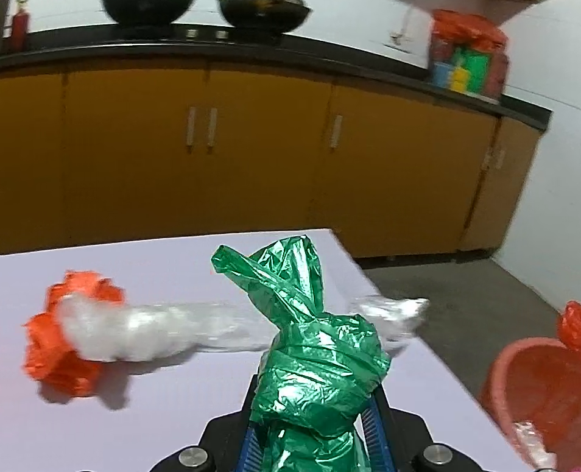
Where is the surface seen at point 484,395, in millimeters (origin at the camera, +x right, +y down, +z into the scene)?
(190, 151, 306)

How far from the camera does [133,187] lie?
3.202ft

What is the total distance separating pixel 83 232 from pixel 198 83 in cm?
52.2

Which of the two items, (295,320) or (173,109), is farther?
(173,109)

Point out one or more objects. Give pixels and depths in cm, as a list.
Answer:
- green bag [318, 382]: 9.3 cm

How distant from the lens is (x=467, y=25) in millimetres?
1471

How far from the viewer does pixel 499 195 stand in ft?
5.046

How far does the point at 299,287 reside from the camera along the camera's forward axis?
12.5cm

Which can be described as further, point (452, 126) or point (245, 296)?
point (452, 126)

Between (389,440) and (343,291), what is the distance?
33.3cm

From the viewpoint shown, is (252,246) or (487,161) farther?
(487,161)

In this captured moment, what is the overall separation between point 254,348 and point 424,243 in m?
1.334

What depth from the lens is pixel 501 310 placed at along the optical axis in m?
1.343

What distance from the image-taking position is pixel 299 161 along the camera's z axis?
113.8cm

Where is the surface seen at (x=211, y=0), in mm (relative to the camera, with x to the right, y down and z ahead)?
(-328, -956, 1271)

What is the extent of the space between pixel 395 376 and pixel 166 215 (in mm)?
899

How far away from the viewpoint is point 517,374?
14.93 inches

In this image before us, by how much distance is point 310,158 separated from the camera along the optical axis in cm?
114.8
